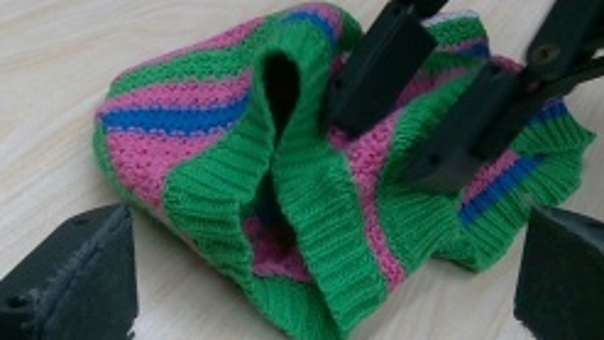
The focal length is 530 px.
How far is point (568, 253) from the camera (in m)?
0.074
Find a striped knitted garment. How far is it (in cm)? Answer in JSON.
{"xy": [279, 196], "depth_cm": 15.3}
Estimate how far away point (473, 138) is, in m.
0.140
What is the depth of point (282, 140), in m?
0.155
